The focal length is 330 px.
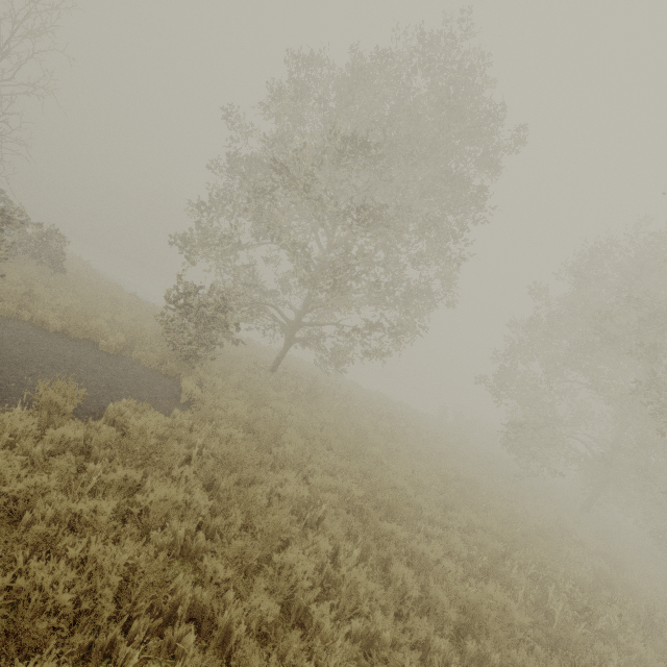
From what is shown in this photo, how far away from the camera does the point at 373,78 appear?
12.7 m

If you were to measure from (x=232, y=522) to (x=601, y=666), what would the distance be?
18.7 feet

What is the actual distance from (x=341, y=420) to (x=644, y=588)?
33.8ft

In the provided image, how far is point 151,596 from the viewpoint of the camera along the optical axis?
3.30 metres

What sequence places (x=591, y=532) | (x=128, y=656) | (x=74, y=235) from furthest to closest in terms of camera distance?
(x=74, y=235) → (x=591, y=532) → (x=128, y=656)

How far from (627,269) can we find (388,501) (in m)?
16.5

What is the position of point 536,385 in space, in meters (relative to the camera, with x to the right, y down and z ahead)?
(11.00, 2.80, 18.09)

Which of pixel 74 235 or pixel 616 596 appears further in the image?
pixel 74 235

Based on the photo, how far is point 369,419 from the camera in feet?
49.7

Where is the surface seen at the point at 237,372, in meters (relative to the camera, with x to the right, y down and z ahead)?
(-3.94, 1.60, 13.63)

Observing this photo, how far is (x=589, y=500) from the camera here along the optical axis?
16.8 meters

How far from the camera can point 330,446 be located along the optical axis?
10.1 m

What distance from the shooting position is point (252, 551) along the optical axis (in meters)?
4.11

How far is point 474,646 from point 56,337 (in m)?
11.8

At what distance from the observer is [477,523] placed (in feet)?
28.3

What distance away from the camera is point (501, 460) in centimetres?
2112

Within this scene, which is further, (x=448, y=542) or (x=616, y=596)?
(x=616, y=596)

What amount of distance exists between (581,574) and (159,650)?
10024mm

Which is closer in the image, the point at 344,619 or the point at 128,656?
the point at 128,656

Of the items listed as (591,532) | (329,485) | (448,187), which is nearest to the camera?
(329,485)
